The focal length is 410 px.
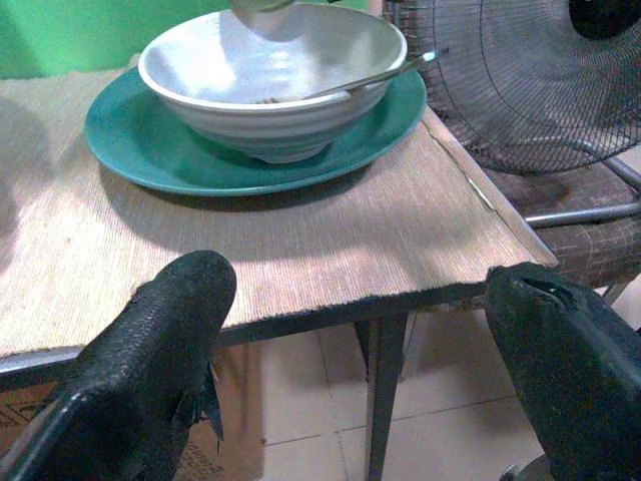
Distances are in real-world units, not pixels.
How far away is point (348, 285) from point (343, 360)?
69.6cm

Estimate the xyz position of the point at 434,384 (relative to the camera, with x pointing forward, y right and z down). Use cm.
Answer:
(81.2, 21.9, 28.3)

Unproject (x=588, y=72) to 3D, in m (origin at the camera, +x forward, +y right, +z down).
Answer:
(0.478, 0.313, -0.203)

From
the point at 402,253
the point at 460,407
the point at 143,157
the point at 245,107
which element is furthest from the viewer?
the point at 460,407

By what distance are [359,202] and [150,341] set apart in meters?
0.172

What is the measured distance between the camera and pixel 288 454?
740 millimetres

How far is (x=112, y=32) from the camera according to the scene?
1.152 feet

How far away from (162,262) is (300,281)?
0.070 meters

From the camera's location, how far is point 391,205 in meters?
0.221

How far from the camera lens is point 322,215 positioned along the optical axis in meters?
0.217

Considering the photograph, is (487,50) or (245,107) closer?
(245,107)

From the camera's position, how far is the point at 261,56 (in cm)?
27.6

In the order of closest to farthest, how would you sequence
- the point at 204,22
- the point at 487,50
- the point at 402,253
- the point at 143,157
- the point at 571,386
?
the point at 571,386, the point at 402,253, the point at 143,157, the point at 204,22, the point at 487,50

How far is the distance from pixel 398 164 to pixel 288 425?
2.181 feet

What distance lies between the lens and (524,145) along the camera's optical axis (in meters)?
0.563

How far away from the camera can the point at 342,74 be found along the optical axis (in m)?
0.258

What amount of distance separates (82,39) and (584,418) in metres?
0.433

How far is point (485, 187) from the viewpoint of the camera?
0.231 metres

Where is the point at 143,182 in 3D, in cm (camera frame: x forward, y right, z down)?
(19.4, -8.7, -2.9)

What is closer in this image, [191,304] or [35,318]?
[191,304]

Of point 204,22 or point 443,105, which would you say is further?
point 443,105

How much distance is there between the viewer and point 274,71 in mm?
277

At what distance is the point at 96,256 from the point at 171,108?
0.273 ft
